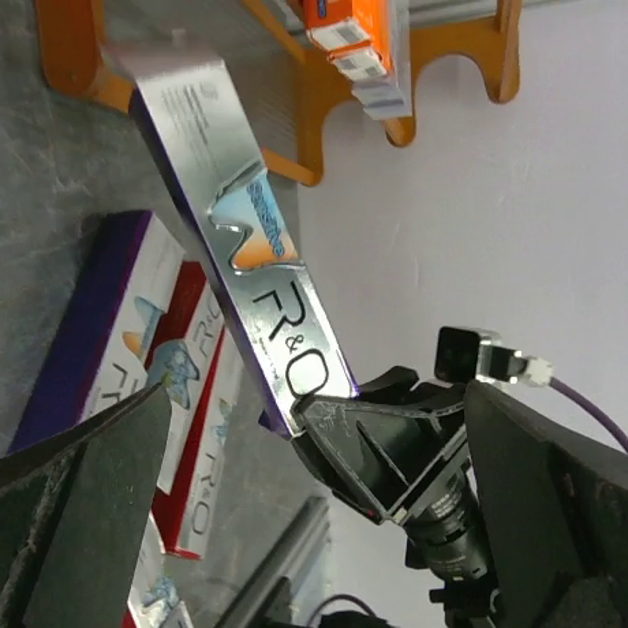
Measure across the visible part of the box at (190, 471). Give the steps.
Real size ≈ 14.7 cm
Edges: (174, 553), (213, 365)
Size in the image = √((213 - 174)² + (553 - 365)²) = 192 px
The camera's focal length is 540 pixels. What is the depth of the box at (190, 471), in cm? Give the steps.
Distance from the camera = focal length × real size / size in the image = 540 × 14.7 / 192 = 41.3 cm
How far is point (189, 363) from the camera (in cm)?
41.1
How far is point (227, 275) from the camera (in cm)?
25.1
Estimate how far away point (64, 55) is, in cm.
32.1
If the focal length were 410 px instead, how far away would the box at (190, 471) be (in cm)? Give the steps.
Distance from the camera = focal length × real size / size in the image = 410 × 14.7 / 192 = 31.4 cm
